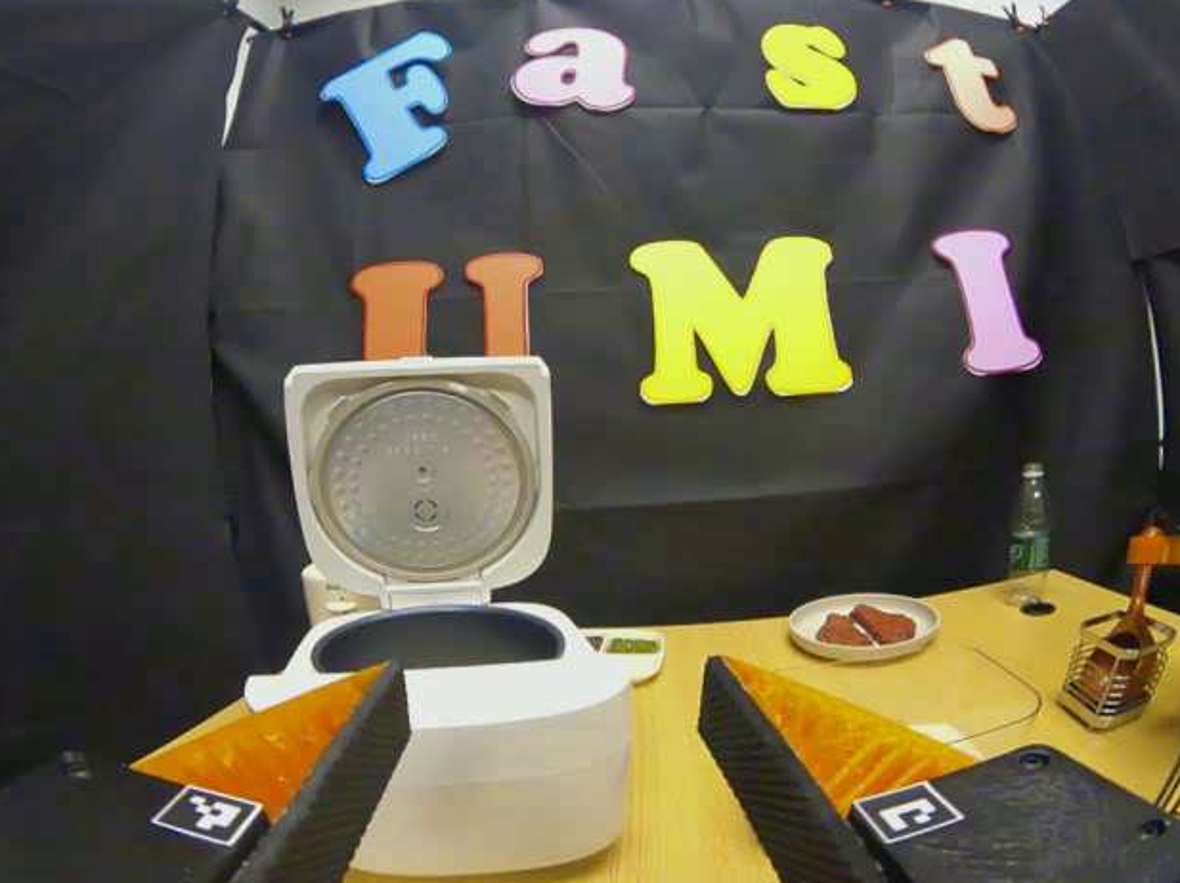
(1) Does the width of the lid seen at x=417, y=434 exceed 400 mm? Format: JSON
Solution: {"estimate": false}
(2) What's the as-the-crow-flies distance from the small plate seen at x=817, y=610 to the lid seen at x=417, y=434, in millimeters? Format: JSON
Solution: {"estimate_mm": 580}
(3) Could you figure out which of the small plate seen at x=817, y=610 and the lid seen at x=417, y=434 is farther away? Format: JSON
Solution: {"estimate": "small plate"}
